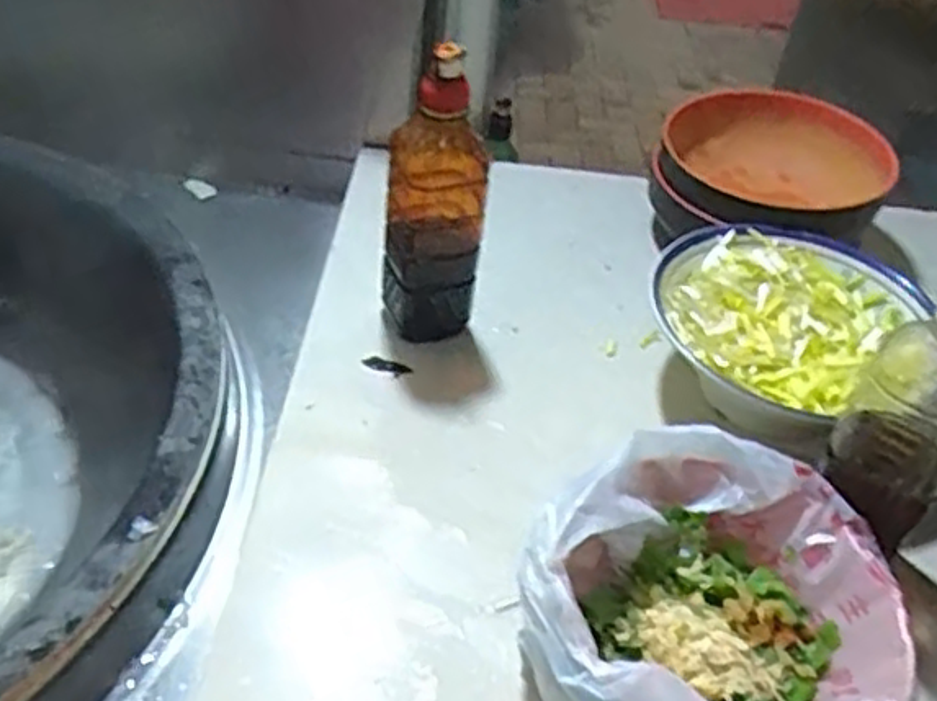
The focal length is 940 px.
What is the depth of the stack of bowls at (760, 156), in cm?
78.9
